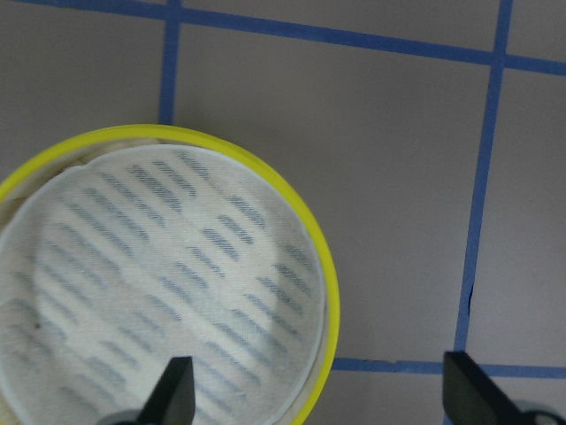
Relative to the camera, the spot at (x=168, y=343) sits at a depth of 27.5 cm.
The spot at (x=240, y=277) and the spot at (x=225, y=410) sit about 9.6 cm from each other.
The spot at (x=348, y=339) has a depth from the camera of 31.2 cm.
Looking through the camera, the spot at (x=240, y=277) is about 27.5 cm away.
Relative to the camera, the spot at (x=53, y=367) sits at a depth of 26.7 cm.
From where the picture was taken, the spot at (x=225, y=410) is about 28.5 cm away.
